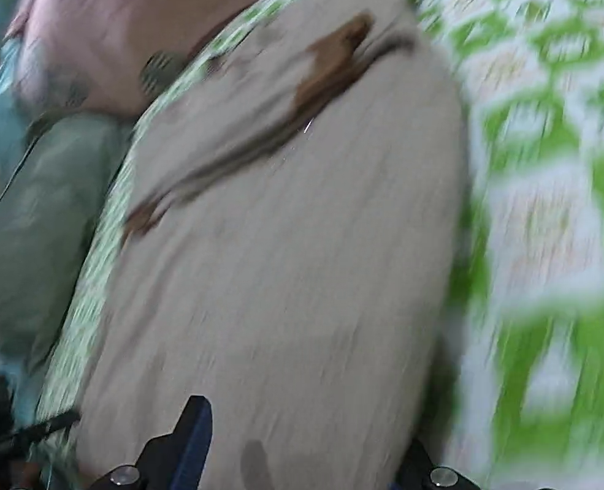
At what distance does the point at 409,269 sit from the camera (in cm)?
13.0

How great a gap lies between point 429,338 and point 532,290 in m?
0.036

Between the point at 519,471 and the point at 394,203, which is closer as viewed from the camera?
the point at 519,471

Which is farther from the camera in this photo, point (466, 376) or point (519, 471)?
point (466, 376)

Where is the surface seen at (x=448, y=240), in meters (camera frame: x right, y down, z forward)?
(0.051, -0.003, 0.126)

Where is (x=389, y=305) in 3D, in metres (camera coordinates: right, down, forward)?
(0.030, 0.020, 0.128)

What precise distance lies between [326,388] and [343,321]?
27 millimetres

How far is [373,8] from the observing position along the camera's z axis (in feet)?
0.833

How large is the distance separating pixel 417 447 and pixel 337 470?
31 mm

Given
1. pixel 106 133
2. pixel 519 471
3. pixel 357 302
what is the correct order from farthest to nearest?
pixel 106 133 → pixel 357 302 → pixel 519 471

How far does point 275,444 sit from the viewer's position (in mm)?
132

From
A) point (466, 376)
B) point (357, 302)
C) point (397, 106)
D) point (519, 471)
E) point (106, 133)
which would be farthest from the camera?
point (106, 133)

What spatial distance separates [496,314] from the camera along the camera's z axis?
0.106 metres

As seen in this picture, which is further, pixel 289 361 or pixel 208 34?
pixel 208 34

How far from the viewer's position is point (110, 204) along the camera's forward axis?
27.46 inches

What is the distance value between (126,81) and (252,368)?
703 millimetres

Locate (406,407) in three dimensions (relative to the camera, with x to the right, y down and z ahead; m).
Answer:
(0.032, 0.047, 0.101)

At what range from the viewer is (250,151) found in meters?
0.318

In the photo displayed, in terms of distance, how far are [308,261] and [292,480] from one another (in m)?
0.100

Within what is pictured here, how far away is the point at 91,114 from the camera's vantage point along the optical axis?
2.478ft

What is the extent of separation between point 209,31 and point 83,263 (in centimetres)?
51.0

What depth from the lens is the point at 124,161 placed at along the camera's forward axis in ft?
2.400

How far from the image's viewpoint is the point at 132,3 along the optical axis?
49.3 centimetres
